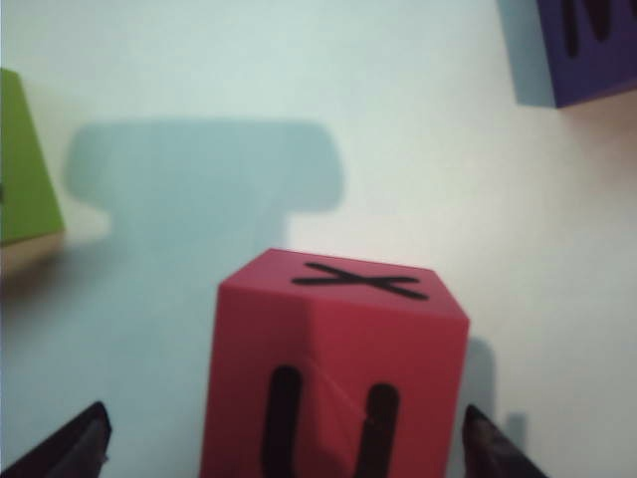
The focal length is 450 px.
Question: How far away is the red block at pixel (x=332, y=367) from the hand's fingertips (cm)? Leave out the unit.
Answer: 1.7

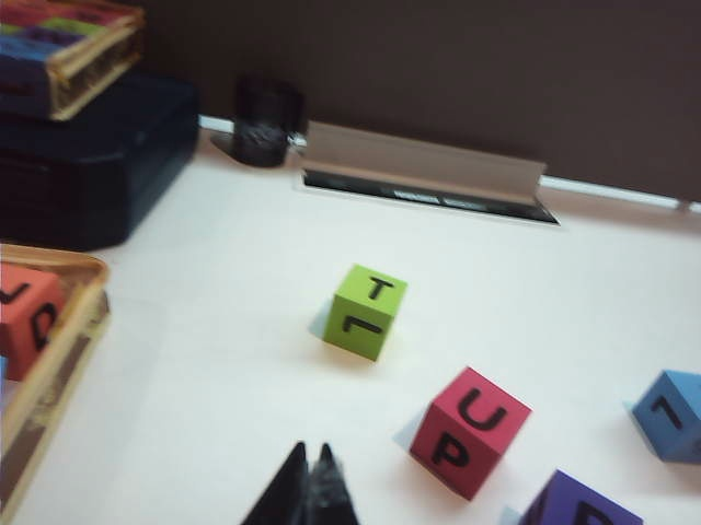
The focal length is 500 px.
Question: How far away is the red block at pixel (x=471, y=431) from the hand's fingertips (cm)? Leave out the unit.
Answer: 22.8

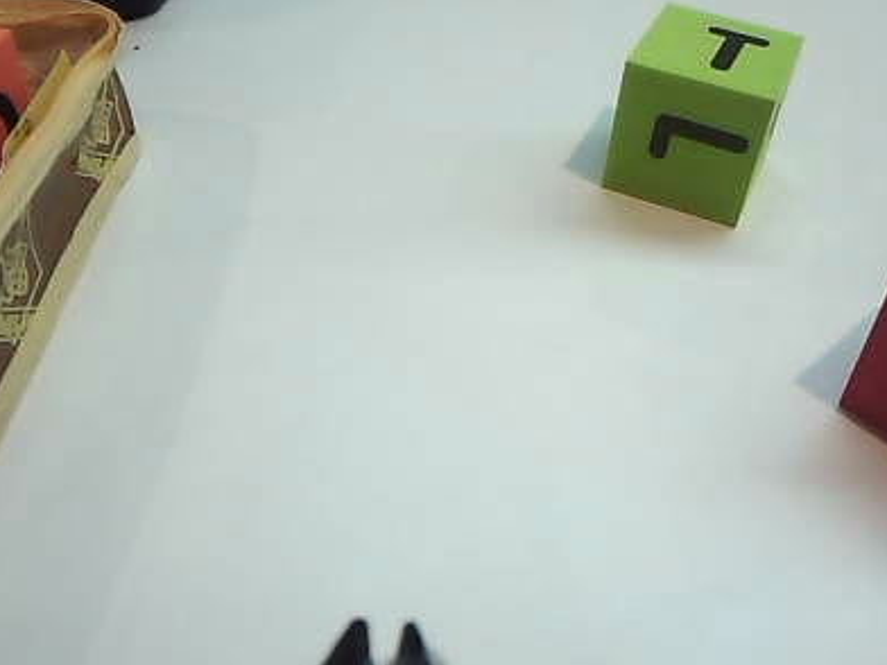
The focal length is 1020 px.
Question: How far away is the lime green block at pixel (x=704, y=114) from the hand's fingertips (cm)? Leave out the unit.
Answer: 26.4

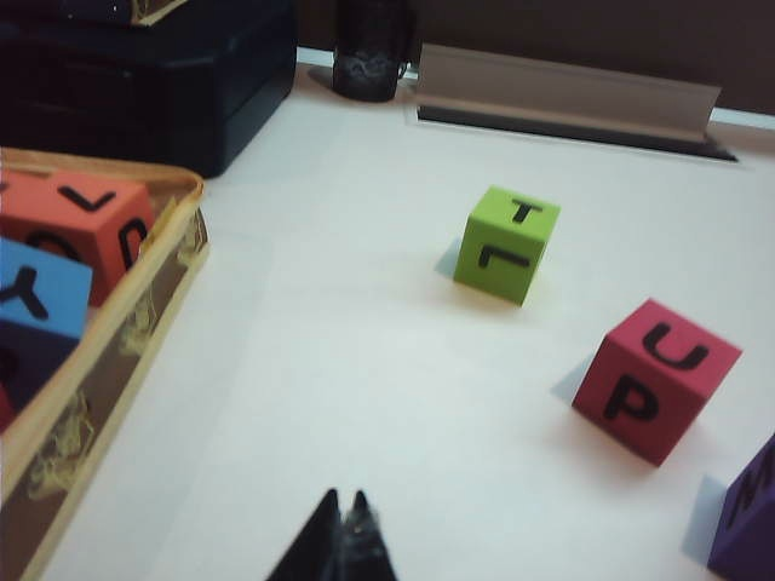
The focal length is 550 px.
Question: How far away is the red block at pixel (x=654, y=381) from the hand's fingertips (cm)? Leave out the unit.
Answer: 20.7

